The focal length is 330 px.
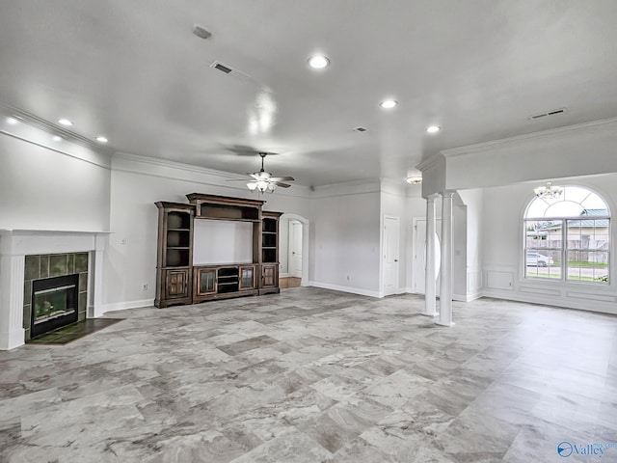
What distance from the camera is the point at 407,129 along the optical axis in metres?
4.48

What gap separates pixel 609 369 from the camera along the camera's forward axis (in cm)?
376

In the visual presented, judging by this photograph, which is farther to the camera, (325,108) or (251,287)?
(251,287)

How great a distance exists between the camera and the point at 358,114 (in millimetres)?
3982

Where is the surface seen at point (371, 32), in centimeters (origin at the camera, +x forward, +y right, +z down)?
(240, 46, -146)

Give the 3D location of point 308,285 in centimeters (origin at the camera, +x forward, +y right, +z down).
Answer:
(983, -1, 161)

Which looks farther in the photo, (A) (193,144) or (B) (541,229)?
(B) (541,229)

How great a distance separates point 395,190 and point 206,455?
25.1ft

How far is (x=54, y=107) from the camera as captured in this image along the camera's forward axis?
401 cm

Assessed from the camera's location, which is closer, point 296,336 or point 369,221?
point 296,336

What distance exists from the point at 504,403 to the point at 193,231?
6.09 meters

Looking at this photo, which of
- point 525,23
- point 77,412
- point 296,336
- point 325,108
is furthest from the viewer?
point 296,336

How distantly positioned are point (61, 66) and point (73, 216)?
307 centimetres

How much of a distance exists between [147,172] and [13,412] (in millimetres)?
4866

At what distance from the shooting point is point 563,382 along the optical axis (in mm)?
3412

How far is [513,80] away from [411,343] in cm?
339

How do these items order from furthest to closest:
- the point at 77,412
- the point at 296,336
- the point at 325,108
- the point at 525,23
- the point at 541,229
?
the point at 541,229, the point at 296,336, the point at 325,108, the point at 77,412, the point at 525,23

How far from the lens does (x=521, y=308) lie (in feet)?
23.1

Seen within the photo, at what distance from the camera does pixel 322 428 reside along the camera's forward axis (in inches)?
99.1

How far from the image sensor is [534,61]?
2.71 meters

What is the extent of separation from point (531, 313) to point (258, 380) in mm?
5892

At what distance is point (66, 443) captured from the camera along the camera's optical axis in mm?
2293

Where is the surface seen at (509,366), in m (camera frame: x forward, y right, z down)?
(3.83, 2.36, 1.58)
